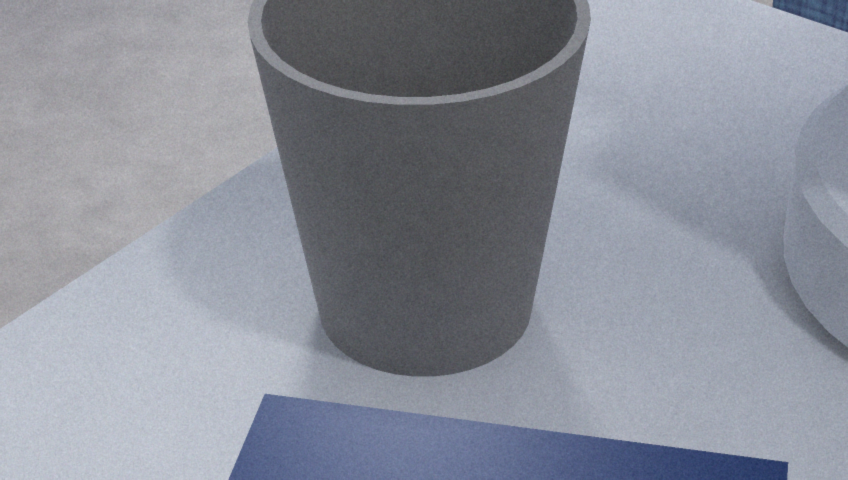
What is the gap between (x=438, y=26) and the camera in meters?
0.424

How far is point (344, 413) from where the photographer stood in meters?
0.336

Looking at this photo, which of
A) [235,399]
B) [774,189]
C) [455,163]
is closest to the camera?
[455,163]

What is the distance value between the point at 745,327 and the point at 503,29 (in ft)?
0.313

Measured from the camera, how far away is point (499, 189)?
1.240 feet

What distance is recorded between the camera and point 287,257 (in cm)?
45.4

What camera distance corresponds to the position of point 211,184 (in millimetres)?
1867

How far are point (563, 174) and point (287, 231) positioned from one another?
80 millimetres

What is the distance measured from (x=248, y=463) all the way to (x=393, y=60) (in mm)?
137

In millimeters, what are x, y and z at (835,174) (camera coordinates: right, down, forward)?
(100, -16, 419)

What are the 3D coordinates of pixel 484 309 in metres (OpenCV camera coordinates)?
(0.014, 0.016, 0.404)

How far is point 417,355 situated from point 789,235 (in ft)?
0.335

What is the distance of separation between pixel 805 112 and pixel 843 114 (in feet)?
0.216

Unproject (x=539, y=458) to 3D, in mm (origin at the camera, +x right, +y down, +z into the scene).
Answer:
(22, 41, 325)

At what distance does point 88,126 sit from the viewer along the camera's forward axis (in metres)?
1.964

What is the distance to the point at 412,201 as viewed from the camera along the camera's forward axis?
1.228 ft

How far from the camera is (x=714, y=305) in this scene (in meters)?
0.435

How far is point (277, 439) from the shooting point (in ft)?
1.085

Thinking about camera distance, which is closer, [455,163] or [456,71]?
[455,163]

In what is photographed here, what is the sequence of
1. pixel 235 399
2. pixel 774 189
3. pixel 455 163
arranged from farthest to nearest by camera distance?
pixel 774 189 > pixel 235 399 > pixel 455 163

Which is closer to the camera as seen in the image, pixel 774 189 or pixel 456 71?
pixel 456 71

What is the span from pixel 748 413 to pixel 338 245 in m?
0.104
